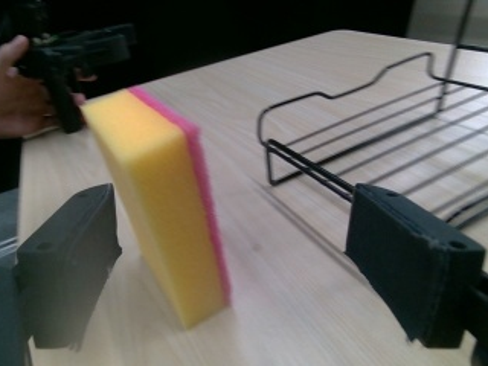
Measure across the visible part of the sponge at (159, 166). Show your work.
Physical size: about 12.3 cm
Endpoints: (127, 88), (219, 308)
Size in the image = sqrt((219 - 127)^2 + (308 - 88)^2) = 238 px
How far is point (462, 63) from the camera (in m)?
0.41
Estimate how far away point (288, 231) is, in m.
0.22
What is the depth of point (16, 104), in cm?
39.3
